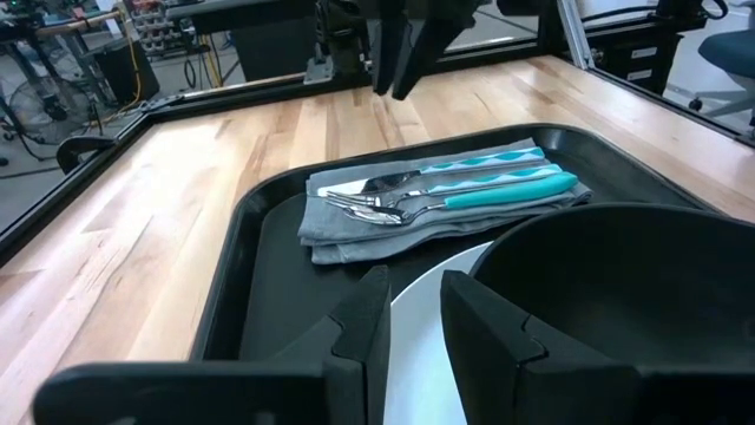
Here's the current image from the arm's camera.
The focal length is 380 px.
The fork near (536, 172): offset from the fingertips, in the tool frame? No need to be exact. 12 cm to the right, 2 cm down, 22 cm forward
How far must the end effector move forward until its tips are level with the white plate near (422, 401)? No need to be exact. about 6 cm
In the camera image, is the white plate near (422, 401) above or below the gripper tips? below
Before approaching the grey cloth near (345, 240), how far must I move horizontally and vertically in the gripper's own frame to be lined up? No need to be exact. 4 cm to the left, 7 cm down
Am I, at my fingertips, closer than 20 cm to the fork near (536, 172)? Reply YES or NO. NO
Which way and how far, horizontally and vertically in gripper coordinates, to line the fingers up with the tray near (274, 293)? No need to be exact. 9 cm to the left, 10 cm down
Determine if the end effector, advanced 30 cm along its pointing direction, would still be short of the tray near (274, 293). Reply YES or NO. NO
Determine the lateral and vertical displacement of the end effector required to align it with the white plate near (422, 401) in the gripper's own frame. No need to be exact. 1 cm to the right, 10 cm down
